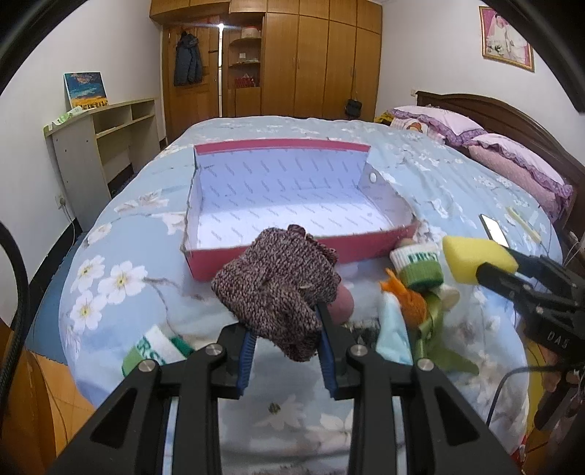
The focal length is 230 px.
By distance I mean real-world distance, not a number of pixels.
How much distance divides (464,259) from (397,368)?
128mm

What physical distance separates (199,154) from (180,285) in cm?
18.4

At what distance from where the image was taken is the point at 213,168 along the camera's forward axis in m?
0.30

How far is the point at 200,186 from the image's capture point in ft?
1.05

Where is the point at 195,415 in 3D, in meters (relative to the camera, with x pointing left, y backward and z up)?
(0.024, -0.045, -0.045)

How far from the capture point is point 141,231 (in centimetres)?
27.1

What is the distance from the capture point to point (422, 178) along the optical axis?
0.50 metres

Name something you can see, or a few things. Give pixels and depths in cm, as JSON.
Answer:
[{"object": "green-and-white sock roll", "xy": [417, 263], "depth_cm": 19.9}, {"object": "orange pompom", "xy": [406, 300], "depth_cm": 16.9}, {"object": "pink box", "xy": [286, 210], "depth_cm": 32.2}, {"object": "sponge", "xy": [472, 259], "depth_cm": 13.3}]

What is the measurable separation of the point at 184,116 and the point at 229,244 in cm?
340.6

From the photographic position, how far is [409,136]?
1.06m

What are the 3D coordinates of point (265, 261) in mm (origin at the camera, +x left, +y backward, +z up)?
(9, -114, -6)

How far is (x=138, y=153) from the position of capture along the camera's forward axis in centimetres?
174.8

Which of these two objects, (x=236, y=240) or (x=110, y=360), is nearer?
(x=110, y=360)

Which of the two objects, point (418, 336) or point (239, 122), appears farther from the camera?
point (239, 122)

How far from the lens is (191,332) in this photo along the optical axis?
18.4 centimetres

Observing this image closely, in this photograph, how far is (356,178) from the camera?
1.218ft

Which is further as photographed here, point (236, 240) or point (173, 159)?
point (173, 159)

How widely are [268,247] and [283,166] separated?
0.806 ft
